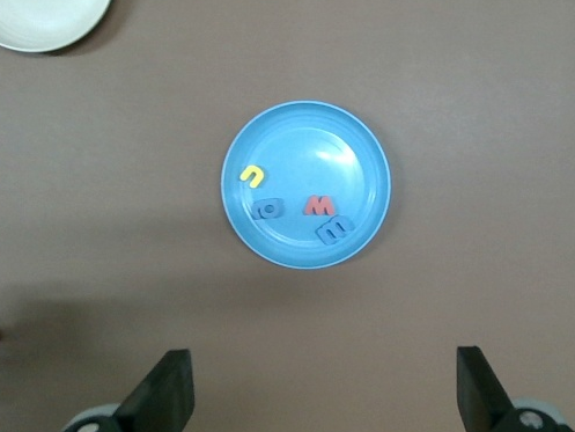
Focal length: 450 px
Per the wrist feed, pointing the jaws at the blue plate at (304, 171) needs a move up.
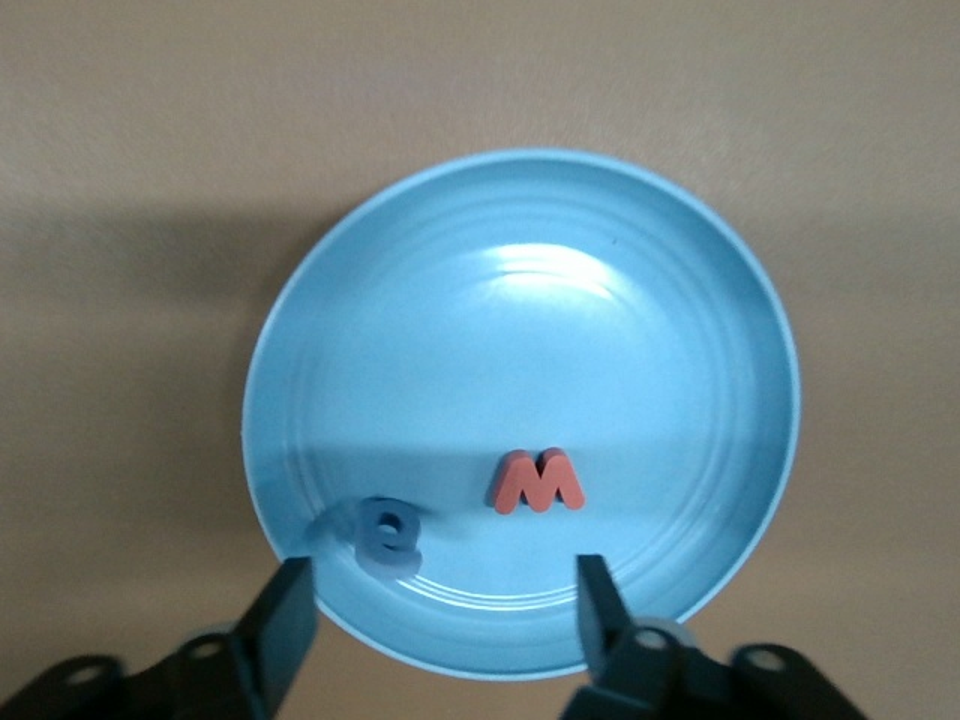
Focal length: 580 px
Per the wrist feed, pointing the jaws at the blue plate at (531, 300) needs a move up.
